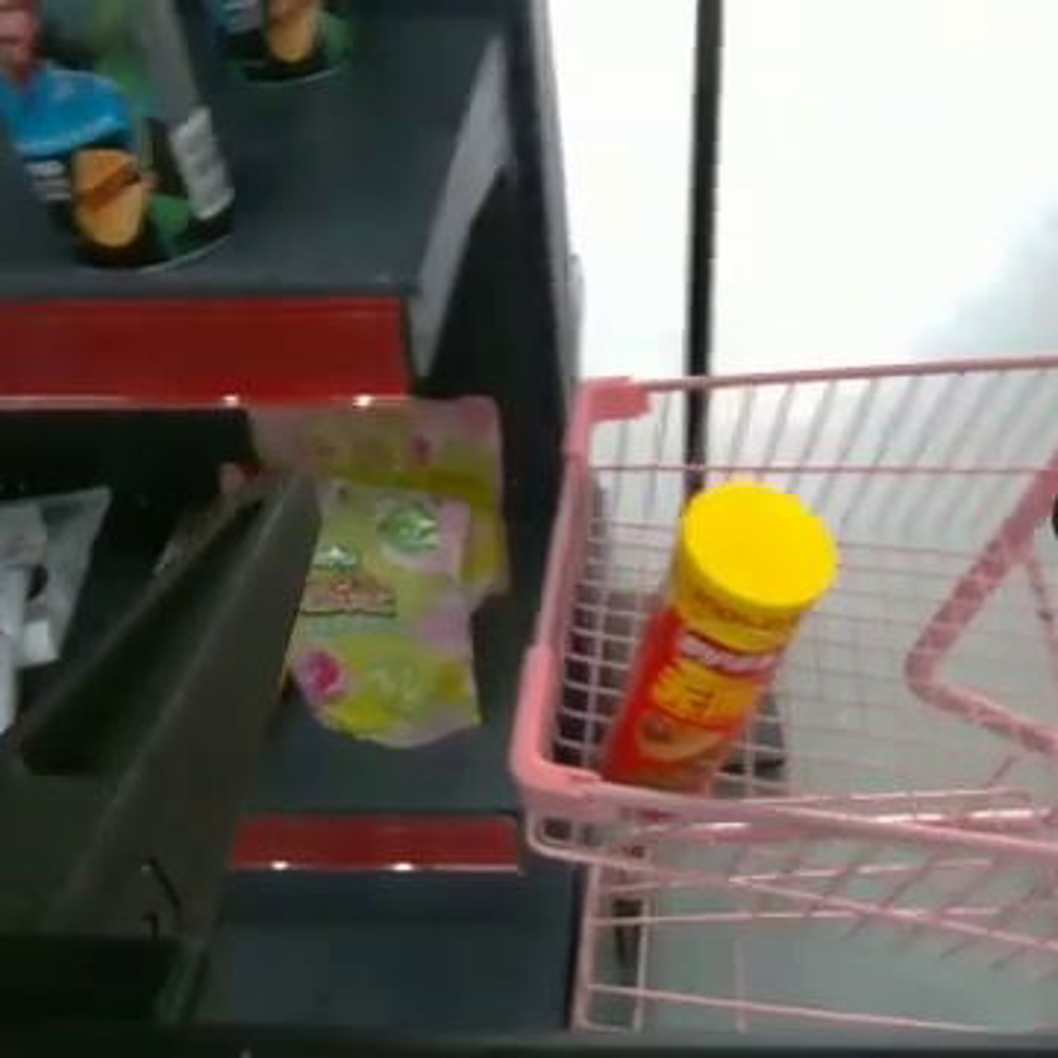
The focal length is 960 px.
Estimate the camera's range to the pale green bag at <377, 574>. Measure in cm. Roughly 60.8cm.
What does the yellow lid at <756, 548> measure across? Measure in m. The yellow lid at <756, 548>: about 0.067m.
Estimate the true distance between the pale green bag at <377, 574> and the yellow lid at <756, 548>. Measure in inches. ~11.4in
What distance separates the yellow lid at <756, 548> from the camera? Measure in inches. Somewhere near 16.0in.
